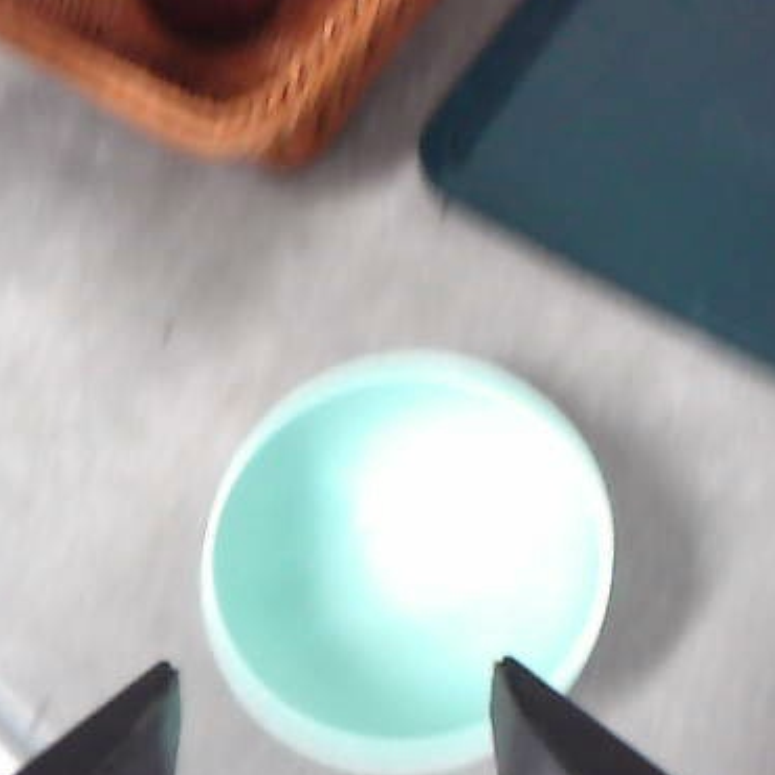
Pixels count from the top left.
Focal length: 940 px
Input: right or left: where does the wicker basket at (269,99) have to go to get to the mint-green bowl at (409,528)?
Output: right
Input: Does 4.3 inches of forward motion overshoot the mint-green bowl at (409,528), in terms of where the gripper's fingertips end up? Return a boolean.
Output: false
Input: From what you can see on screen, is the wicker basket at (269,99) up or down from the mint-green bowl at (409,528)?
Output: up
